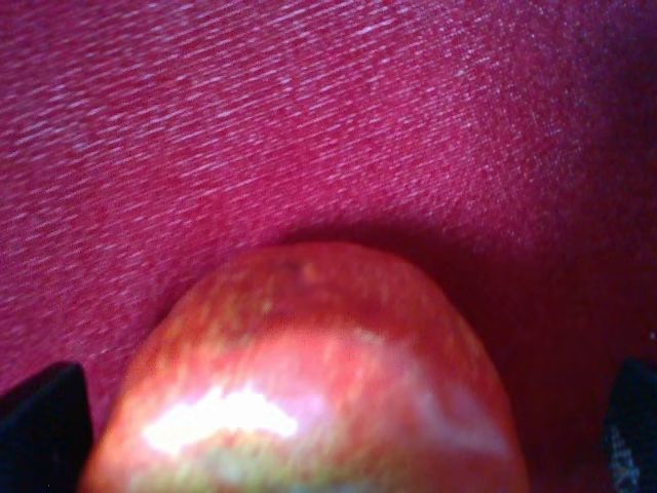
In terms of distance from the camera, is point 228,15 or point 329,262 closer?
point 329,262

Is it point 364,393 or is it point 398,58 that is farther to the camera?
point 398,58

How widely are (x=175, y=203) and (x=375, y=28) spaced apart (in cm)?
5.8

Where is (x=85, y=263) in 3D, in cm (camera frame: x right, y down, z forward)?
(-5.8, 0.1, 14.2)

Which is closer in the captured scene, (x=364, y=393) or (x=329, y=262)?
(x=364, y=393)

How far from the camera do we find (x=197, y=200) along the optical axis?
14.0cm

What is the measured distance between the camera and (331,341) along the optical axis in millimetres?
81

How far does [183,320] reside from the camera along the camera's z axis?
9.0 centimetres

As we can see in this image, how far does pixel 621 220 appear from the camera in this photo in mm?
146

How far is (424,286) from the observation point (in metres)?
0.11

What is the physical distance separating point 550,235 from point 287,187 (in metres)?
0.06

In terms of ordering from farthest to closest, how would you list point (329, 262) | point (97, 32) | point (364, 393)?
point (97, 32) → point (329, 262) → point (364, 393)

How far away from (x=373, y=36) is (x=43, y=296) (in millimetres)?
94

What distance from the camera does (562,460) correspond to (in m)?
0.16

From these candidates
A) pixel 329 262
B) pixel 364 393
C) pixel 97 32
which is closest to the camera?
pixel 364 393

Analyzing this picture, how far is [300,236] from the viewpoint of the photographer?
0.14m

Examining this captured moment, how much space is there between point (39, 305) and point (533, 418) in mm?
120

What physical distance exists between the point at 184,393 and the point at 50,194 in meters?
0.08

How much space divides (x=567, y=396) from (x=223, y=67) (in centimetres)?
11.2

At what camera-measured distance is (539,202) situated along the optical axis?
0.14 meters

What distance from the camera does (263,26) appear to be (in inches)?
5.24

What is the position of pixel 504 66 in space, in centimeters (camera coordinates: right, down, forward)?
(3.6, -4.3, 13.8)

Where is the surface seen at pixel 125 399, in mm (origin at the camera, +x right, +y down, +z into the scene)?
(-28, 18, 83)
